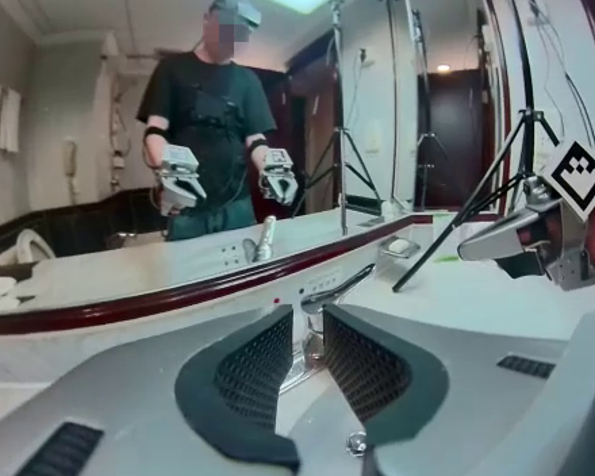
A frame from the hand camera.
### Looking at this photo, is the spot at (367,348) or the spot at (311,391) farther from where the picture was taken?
The spot at (311,391)

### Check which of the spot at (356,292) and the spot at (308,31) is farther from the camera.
The spot at (308,31)

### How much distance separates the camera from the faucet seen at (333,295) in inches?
~11.4 inches

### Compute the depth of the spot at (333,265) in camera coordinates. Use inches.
~16.4 inches

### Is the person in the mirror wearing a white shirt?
No, it's black.

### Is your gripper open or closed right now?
It's open.

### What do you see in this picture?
A gripper with dark textured fingers is held over a white bathroom sink with a metal faucet, and a large mirror behind it reflects a person in a black T-shirt holding two grippers.

